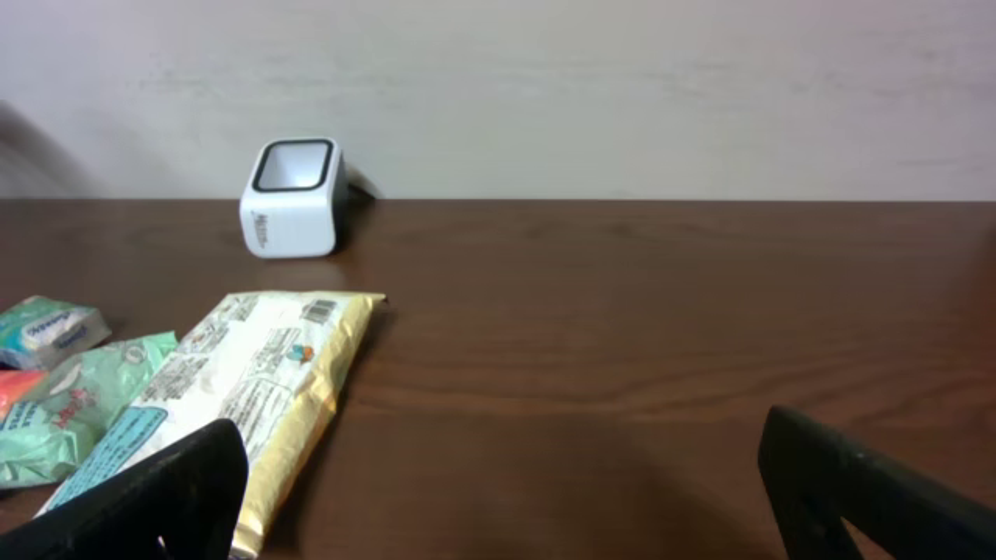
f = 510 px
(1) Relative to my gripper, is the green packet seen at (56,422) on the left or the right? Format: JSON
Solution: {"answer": "left"}
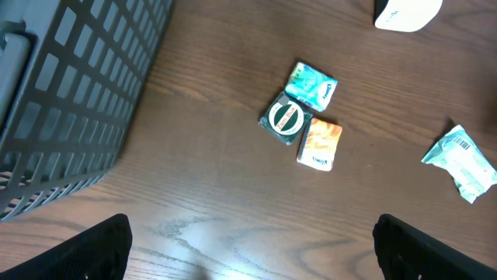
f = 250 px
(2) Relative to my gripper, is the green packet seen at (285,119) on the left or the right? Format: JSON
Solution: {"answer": "right"}
